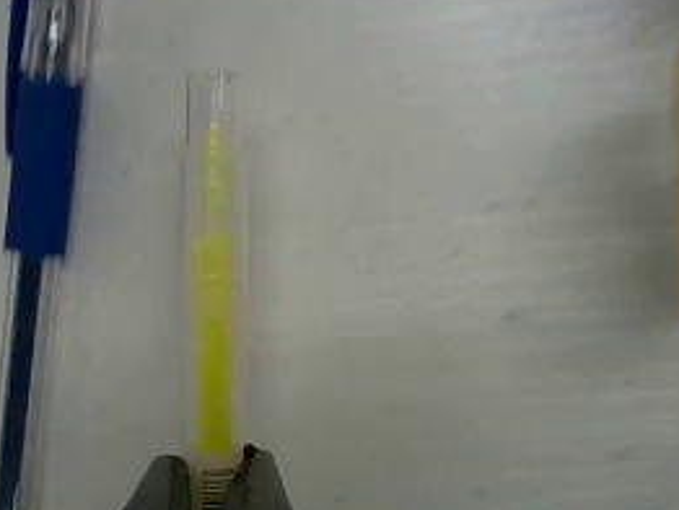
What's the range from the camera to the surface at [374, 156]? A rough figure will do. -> Approximately 0.17 metres
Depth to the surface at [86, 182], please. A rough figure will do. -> Approximately 0.17 metres
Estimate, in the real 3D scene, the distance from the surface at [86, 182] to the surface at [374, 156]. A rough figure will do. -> Approximately 0.05 metres
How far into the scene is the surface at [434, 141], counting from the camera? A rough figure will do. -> Approximately 0.17 metres
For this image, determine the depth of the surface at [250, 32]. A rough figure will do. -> Approximately 0.17 metres
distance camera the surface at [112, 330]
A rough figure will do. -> Approximately 0.17 metres
